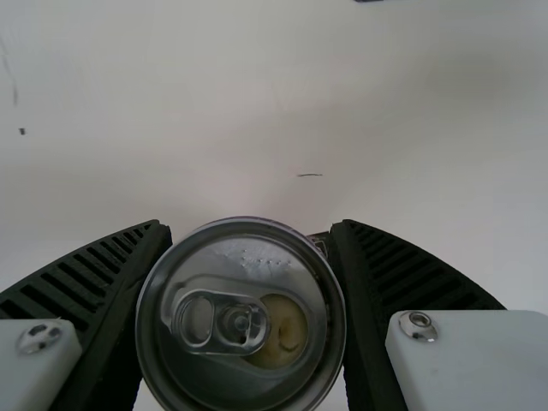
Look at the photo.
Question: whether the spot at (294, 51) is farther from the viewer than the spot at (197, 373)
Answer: Yep

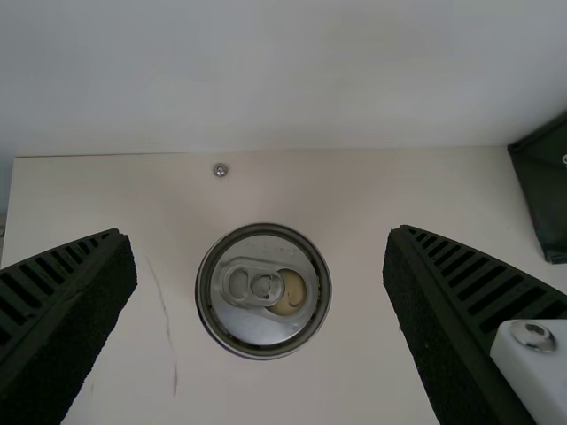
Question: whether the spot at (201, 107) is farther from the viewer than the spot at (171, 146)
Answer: Nope

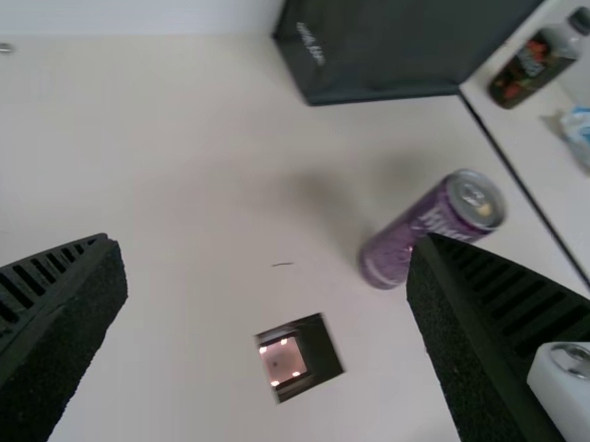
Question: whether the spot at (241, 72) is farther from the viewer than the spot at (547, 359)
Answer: Yep

